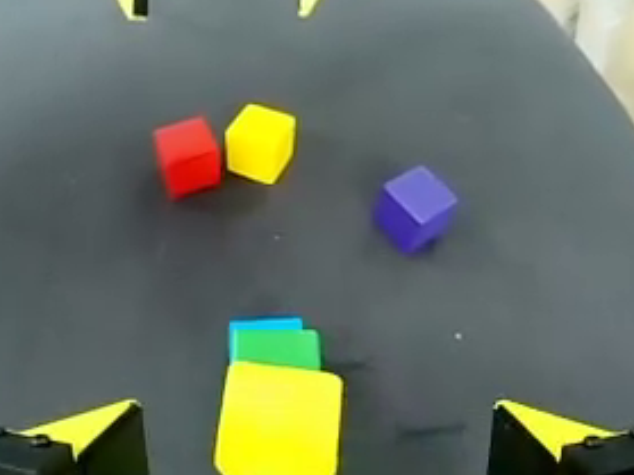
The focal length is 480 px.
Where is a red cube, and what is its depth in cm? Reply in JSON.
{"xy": [187, 148], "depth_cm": 25.2}
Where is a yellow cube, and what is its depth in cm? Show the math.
Location: (262, 132)
Edges: (247, 178), (270, 111)
Span in the image = √((270 - 247)² + (178 - 111)²) = 71 px
Actual span ≈ 4.1 cm
Depth = focal length × actual span / span in the image = 480 × 4.1 / 71 = 27.7 cm
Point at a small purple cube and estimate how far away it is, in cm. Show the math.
Location: (414, 210)
Edges: (387, 233), (441, 184)
Span in the image = √((441 - 387)² + (233 - 184)²) = 73 px
Actual span ≈ 3.9 cm
Depth = focal length × actual span / span in the image = 480 × 3.9 / 73 = 25.6 cm
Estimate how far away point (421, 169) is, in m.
0.255
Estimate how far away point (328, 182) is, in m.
0.283
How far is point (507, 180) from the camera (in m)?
0.300
